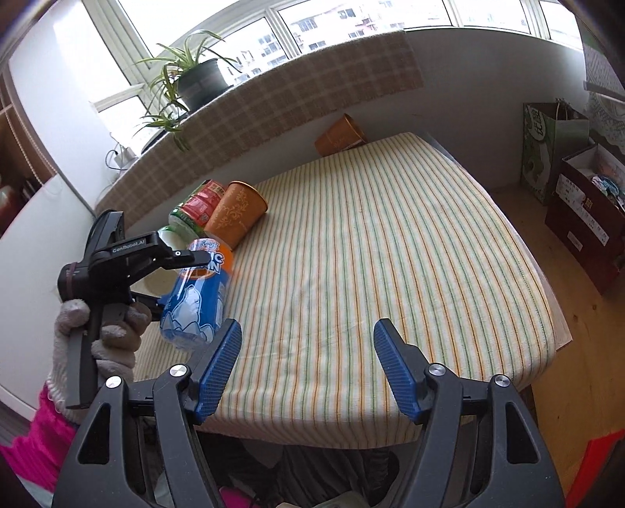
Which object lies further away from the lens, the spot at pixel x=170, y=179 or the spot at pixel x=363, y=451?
spot at pixel x=170, y=179
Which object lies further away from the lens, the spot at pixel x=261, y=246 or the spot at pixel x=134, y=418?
spot at pixel x=261, y=246
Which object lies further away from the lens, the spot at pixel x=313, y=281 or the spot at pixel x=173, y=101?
spot at pixel x=173, y=101
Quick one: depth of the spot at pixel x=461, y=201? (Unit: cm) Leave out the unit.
22.1
